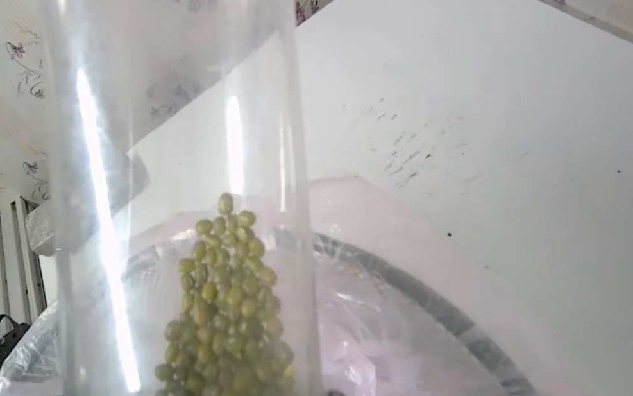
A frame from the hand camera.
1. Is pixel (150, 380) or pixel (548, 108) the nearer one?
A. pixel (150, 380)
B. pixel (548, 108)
A. pixel (150, 380)
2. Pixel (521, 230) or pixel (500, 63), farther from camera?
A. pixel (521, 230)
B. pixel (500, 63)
B. pixel (500, 63)
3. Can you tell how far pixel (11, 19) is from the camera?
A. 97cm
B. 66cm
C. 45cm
C. 45cm
